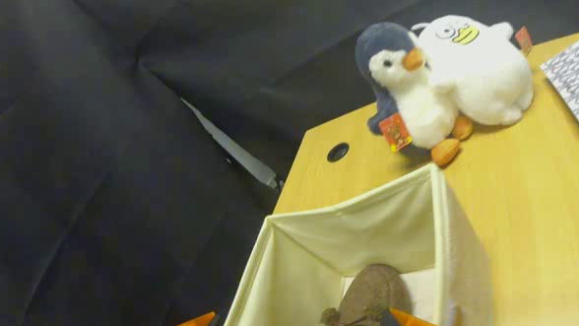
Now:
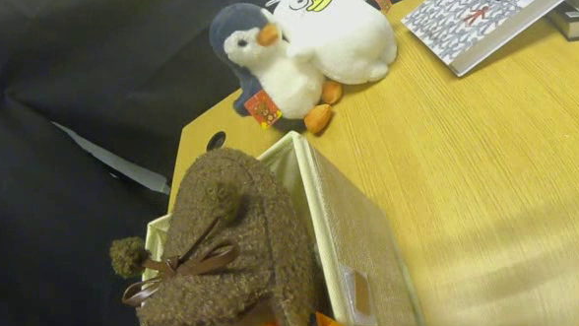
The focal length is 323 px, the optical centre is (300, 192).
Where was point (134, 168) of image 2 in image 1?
[247, 157]
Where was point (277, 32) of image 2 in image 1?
[421, 58]
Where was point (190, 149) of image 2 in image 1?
[310, 154]
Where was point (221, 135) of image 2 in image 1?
[343, 146]
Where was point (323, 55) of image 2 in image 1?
[462, 90]
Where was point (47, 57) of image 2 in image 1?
[183, 38]
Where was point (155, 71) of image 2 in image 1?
[291, 71]
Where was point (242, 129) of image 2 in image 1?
[367, 145]
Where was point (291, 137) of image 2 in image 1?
[429, 170]
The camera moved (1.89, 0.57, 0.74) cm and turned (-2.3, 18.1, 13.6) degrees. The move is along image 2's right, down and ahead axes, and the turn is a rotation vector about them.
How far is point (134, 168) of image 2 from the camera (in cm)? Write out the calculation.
In image 1: (247, 157)
Lens distortion: too large to triangulate
Depth by eye: about 95.8 cm
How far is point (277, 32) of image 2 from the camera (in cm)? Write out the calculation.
In image 1: (421, 58)
Lens distortion: too large to triangulate
Depth by eye: about 38.0 cm
